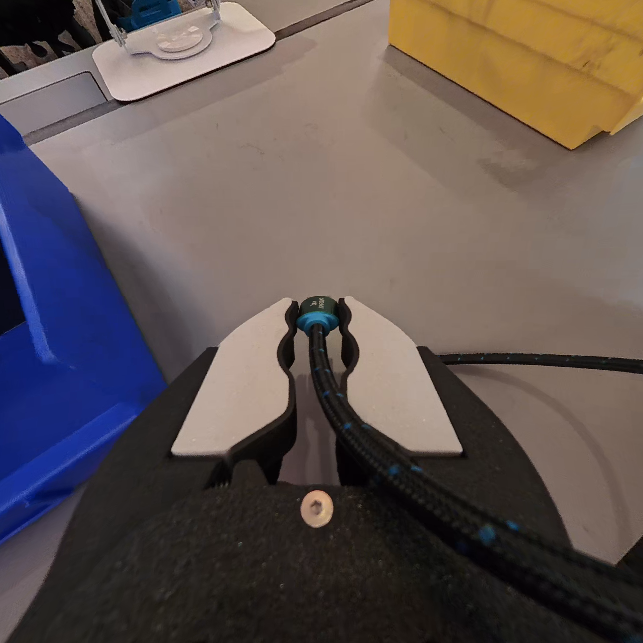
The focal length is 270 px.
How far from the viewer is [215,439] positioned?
65mm

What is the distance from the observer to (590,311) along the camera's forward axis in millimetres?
191

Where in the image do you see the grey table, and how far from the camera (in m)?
(313, 195), 0.253 m

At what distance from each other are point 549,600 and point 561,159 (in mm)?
339

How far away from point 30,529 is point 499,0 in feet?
1.693

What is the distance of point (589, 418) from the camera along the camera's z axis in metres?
0.165

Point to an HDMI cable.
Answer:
[318,309]

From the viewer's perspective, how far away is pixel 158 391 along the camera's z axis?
16.3cm

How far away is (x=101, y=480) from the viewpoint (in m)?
0.057

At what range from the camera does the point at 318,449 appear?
6.63 inches

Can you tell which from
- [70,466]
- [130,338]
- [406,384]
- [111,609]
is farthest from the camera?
[130,338]

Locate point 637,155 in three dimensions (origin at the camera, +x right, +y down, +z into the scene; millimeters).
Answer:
(286, -150, 244)

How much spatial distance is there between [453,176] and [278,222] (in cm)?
16.7

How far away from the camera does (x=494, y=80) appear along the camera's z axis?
0.267 meters

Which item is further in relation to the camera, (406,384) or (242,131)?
(242,131)

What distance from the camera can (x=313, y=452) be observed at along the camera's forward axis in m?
0.168

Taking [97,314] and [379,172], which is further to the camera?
[379,172]

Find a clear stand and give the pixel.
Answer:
(181,52)

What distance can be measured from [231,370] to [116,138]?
375 mm

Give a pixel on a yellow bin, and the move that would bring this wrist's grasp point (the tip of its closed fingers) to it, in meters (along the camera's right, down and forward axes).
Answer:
(521,62), offset (0.180, -0.221, 0.097)

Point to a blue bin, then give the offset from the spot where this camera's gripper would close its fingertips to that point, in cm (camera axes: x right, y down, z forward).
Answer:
(62, 330), offset (-10.0, 1.3, -3.8)

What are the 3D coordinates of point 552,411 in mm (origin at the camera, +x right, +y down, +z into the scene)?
(144, 56, 168)
